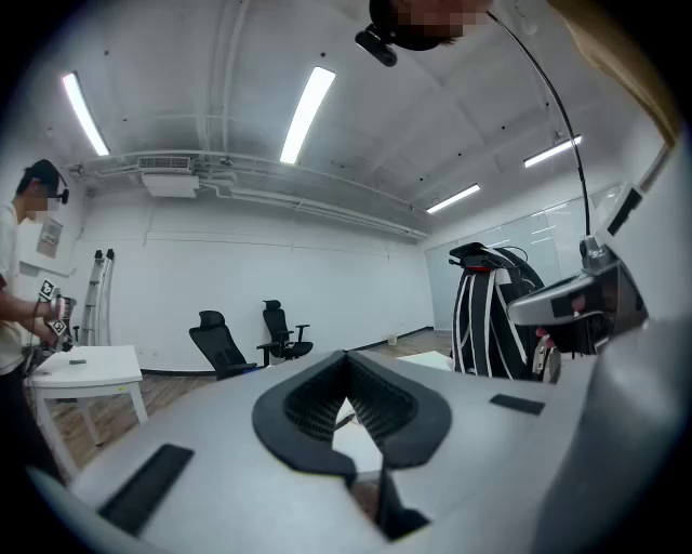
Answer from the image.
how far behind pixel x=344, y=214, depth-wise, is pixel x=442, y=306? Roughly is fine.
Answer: Pixel x=442, y=306 is 1.1 metres farther back.
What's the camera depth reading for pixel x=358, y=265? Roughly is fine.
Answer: 3.6 metres.
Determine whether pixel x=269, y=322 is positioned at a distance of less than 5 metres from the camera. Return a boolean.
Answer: true
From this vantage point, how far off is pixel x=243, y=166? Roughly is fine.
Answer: 2.0 metres, roughly.
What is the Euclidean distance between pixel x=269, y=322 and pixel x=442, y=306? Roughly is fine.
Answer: Roughly 4.4 metres in a straight line.
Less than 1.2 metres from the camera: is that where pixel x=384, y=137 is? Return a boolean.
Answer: false
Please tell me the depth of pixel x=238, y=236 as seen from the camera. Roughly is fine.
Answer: The camera is 2.4 metres from pixel x=238, y=236.
